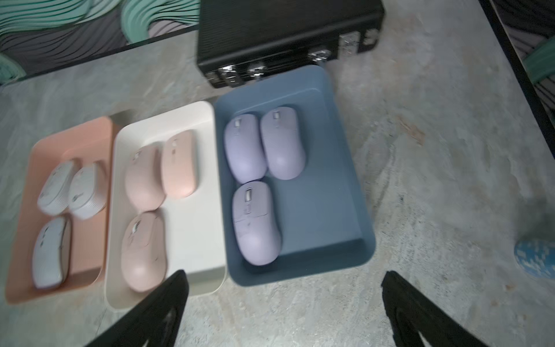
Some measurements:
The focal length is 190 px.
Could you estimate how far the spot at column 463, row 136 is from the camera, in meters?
0.27 meters.
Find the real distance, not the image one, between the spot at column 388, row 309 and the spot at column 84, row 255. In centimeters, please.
48 centimeters.
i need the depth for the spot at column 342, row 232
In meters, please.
0.27 meters.
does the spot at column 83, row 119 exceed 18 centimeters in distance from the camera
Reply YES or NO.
YES.
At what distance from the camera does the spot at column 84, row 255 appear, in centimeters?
34 centimeters.
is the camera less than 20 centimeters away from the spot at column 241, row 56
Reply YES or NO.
NO.
